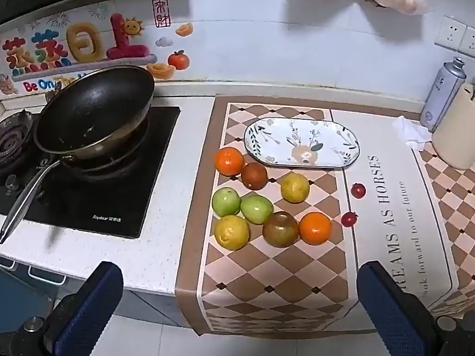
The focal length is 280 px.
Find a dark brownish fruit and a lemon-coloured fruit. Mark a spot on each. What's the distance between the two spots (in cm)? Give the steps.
Dark brownish fruit: at (280, 229), depth ≈ 48.0 cm
Lemon-coloured fruit: at (231, 231), depth ≈ 48.2 cm
Gap across the image ≈ 8.4 cm
Depth gap = 48.2 - 48.0 = 0.2 cm
Straight-line distance = √(gap across the image² + depth gap²) = √(8.4² + 0.2²) = 8.4 cm
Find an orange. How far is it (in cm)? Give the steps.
Pixel: (229, 161)
Edge pixels: (214, 162), (244, 162)
Size in the image = 244 - 214 = 30 px
Actual size ≈ 6.3 cm
Distance from the camera = focal length × actual size / size in the image = 280 × 6.3 / 30 = 58.8 cm
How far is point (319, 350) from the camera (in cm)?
102.2
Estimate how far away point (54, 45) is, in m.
0.65
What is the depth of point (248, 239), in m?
0.52
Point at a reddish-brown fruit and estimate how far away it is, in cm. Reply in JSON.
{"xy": [254, 174], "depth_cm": 56.2}
